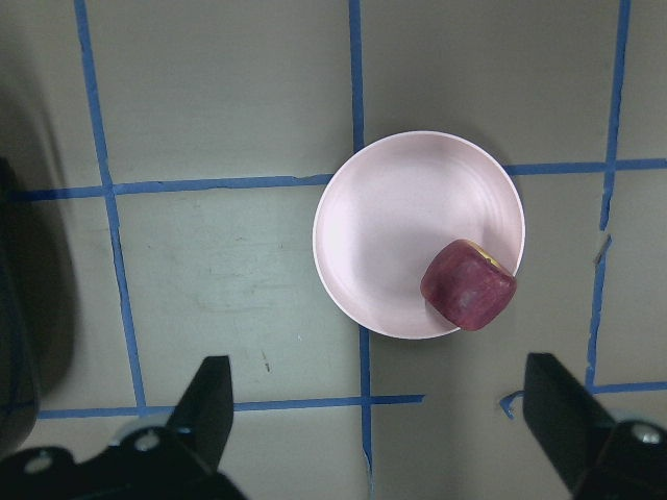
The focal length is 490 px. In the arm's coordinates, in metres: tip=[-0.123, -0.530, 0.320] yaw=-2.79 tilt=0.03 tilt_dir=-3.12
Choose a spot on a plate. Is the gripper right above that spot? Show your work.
Plate: at (418, 192)
Going straight down, the gripper lands at: (350, 217)
Gap right in the picture ≈ 0.065 m
Gap up in the picture ≈ 0.023 m
Picture right, in the arm's axes = (cos(yaw), sin(yaw)) = (cos(-2.79), sin(-2.79)) = (-0.939, -0.344)
Picture up, in the arm's axes = (-sin(yaw), cos(yaw)) = (0.344, -0.939)
Move = gap right · picture right + gap up · picture up = 0.065 · (-0.939, -0.344) + 0.023 · (0.344, -0.939) = (-0.053, -0.044) m
Target = tip + move = (-0.123, -0.530) + (-0.053, -0.044) = (-0.176, -0.574) m
Length of the move = √((-0.053)² + (-0.044)²) = 0.069 m
Lined up (within 0.02 m)? 0.069 ≥ 0.02, so no
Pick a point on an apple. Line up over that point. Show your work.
Apple: at (466, 285)
Going straight down, the gripper lands at: (350, 217)
Gap right in the picture ≈ 0.095 m
Gap up in the picture ≈ -0.050 m
Picture right, in the arm's axes = (cos(yaw), sin(yaw)) = (cos(-2.79), sin(-2.79)) = (-0.939, -0.344)
Picture up, in the arm's axes = (-sin(yaw), cos(yaw)) = (0.344, -0.939)
Move = gap right · picture right + gap up · picture up = 0.095 · (-0.939, -0.344) + (-0.050) · (0.344, -0.939) = (-0.106, 0.014) m
Target = tip + move = (-0.123, -0.530) + (-0.106, 0.014) = (-0.229, -0.516) m
Length of the move = √((-0.106)² + 0.014²) = 0.107 m
Lined up before the move (within 0.02 m)? 0.107 ≥ 0.02, so no
